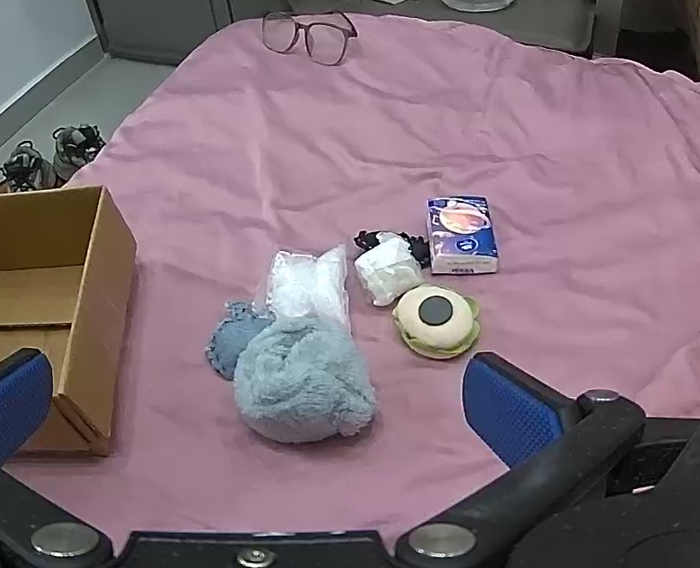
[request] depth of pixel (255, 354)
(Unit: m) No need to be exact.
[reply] About 0.42 m
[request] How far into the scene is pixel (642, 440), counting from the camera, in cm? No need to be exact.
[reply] About 9 cm
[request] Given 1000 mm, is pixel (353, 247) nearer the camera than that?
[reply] Yes
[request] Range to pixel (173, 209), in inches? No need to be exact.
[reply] About 24 in
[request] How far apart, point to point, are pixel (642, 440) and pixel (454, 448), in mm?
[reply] About 336 mm
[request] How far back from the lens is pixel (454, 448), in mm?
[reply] About 413 mm
